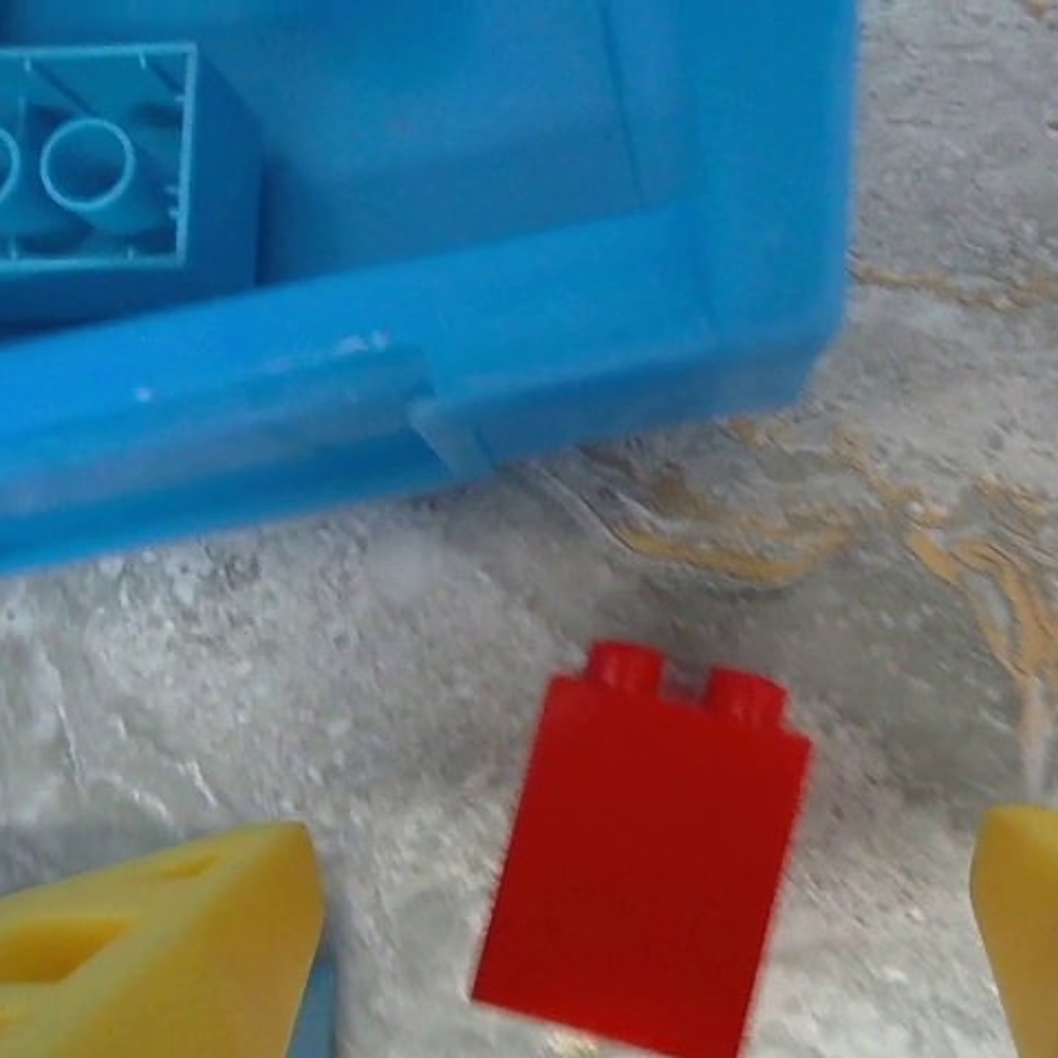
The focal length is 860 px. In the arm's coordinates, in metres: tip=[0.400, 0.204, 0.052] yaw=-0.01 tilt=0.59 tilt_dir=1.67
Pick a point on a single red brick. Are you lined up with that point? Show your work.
Single red brick: at (644, 849)
Going straight down, the gripper lands at: (650, 839)
Error right in the picture ~ -0.001 m
Error up in the picture ~ -0.001 m
Picture right, in the arm's axes = (cos(yaw), sin(yaw)) = (cos(-0.01), sin(-0.01)) = (1.000, -0.010)
Picture up, in the arm's axes = (-sin(yaw), cos(yaw)) = (0.010, 1.000)
Move = error right * picture right + error up * picture up = -0.001 * (1.000, -0.010) + (-0.001) * (0.010, 1.000) = (-0.001, -0.001) m
Goal = tip + move = (0.400, 0.204) + (-0.001, -0.001) = (0.399, 0.203) m
Length of the move = sqrt((-0.001)**2 + (-0.001)**2) = 0.001 m
Lined up (within 0.02 m)? 0.001 < 0.02, so yes
